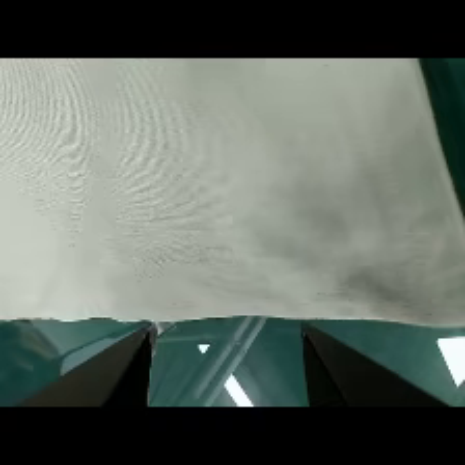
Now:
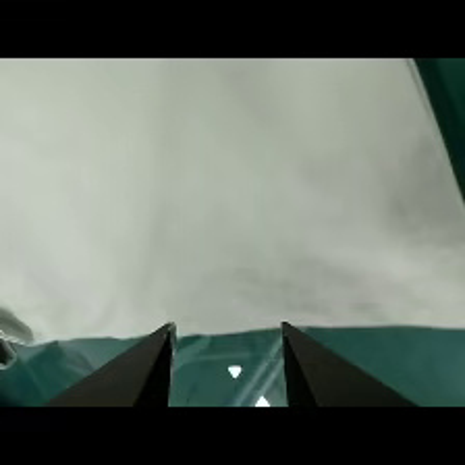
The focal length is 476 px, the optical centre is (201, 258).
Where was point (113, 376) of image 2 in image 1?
on the gripper
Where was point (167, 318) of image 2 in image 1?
[113, 301]
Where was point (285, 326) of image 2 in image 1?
on the gripper
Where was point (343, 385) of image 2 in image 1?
on the gripper
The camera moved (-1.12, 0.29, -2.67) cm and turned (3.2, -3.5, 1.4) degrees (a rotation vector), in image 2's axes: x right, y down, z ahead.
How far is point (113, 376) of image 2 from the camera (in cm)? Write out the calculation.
Match in image 1: it moves with the camera, so can't triangulate
Depth by eye ≈ 14.5 cm
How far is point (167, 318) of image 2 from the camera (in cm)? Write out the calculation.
Match in image 1: (113, 301)
Lens distortion: small
Without the rotation = (113, 301) rotated by (-3.2, 3.5, -1.4) degrees = (144, 329)
Shift in x = 144 - 167 = -23 px
Pixels from centre = 144 - 201 = -57 px
Depth = (focal length · move right - pixels from centre · move ahead) / shift = (476 · (-1.12) - (-57) · (-2.67)) / (-23) = (-533.12 - 152.19) / (-23) = -685.31 / (-23) = 29.8 cm
